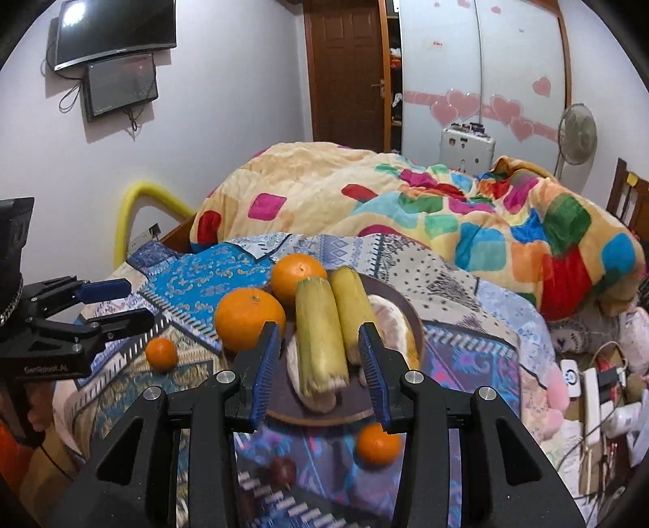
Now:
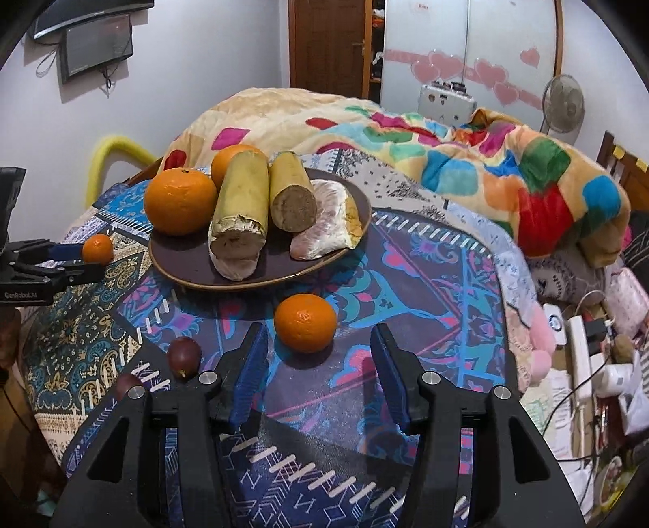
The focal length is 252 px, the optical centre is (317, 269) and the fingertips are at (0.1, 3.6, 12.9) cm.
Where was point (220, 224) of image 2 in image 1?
[314, 382]
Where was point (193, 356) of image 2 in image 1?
[292, 471]
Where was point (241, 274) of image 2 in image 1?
[325, 408]
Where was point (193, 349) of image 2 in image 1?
[291, 466]
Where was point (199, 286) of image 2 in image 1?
[292, 420]
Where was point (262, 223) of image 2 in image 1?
[345, 373]
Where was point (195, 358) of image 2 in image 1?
[293, 473]
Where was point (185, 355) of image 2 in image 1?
[287, 472]
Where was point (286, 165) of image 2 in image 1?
[352, 295]
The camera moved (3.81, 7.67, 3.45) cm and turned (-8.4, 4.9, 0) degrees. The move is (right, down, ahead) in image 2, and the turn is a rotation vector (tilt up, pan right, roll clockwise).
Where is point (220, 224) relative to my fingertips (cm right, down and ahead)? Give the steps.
In image 1: (314, 382)
Lens distortion: too large to triangulate
Depth by eye: about 13.0 cm
Right of the camera: about -5.3 cm
Down from the camera: about -2.5 cm
From the fingertips = (right, down, depth) - fingertips = (-5.3, -2.5, 13.0) - (0.1, 3.6, 12.9) = (-5.4, -6.1, 0.1) cm
Between the fingers? no
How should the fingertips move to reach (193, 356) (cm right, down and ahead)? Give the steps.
In image 1: (292, 471)
Lens distortion: too large to triangulate
Depth by eye: about 11.8 cm
Right of the camera: about -6.6 cm
Down from the camera: about 4.7 cm
From the fingertips = (right, down, depth) - fingertips = (-6.6, 4.7, 11.8) - (0.1, 3.6, 12.9) = (-6.7, 1.1, -1.1) cm
Between the fingers? no
